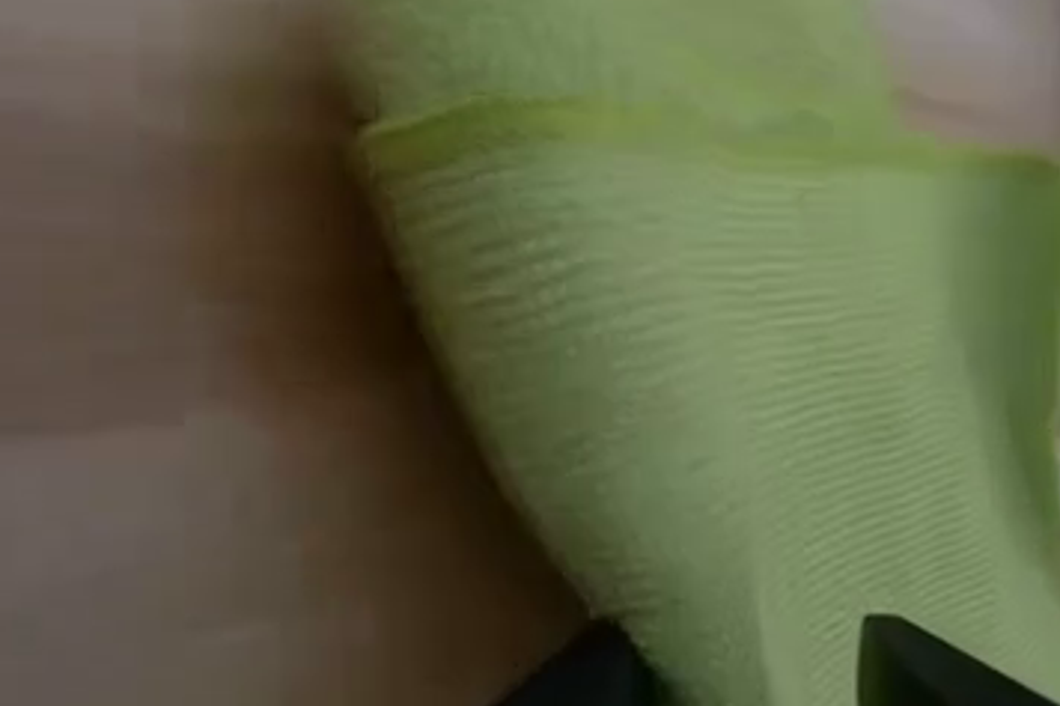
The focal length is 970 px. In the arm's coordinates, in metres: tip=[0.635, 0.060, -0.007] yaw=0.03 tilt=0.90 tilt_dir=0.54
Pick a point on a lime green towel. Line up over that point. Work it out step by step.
Lime green towel: at (751, 668)
Going straight down, the gripper lands at: (742, 664)
Offset right in the image ~ 0.002 m
Offset up in the image ~ -0.001 m
Image right, in the arm's axes = (cos(yaw), sin(yaw)) = (cos(0.03), sin(0.03)) = (1.000, 0.030)
Image up, in the arm's axes = (-sin(yaw), cos(yaw)) = (-0.030, 1.000)
Move = offset right * image right + offset up * image up = 0.002 * (1.000, 0.030) + (-0.001) * (-0.030, 1.000) = (0.002, -0.001) m
Goal = tip + move = (0.635, 0.060) + (0.002, -0.001) = (0.637, 0.059) m
Distance to move = sqrt(0.002**2 + (-0.001)**2) = 0.002 m
Lined up to begin with (within 0.02 m)? 0.002 < 0.02, so yes
